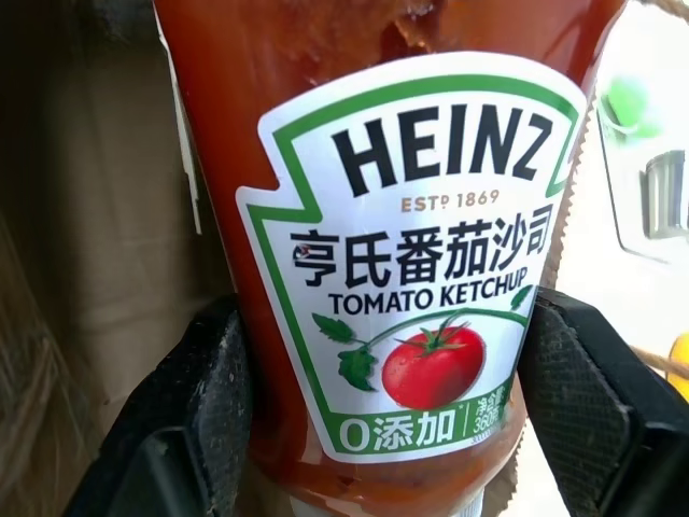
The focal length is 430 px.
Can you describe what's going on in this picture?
A Heinz tomato ketchup bottle with English and Chinese writing on its label is held between two black gripper fingers. Brown cardboard is visible on the left, and the right side is brightly lit with a few blurry objects, including something green and something yellow.
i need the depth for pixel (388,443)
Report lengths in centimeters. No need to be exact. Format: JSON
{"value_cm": 7}
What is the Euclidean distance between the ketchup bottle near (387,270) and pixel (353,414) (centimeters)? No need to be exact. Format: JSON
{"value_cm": 3}
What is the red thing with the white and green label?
A bottle of Heinz tomato ketchup
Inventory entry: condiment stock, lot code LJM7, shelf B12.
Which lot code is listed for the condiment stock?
The lot code listed is LJM7.
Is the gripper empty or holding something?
Holding something
